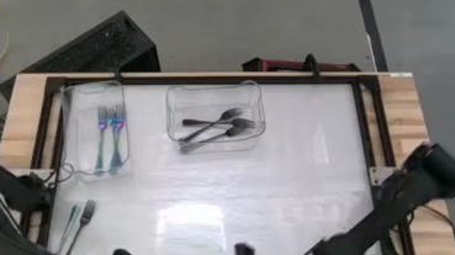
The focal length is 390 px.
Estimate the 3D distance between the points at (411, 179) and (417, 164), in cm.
4.2
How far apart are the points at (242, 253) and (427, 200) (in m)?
0.320
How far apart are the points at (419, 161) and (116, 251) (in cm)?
54.2
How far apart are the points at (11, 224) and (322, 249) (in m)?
0.485
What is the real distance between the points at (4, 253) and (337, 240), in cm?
51.1
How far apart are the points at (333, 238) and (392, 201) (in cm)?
11.0
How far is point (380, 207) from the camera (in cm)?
62.8
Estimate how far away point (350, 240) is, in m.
0.629
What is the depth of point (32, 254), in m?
0.574
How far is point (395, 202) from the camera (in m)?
0.622
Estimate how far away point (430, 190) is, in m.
0.608
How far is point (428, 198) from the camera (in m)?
0.610
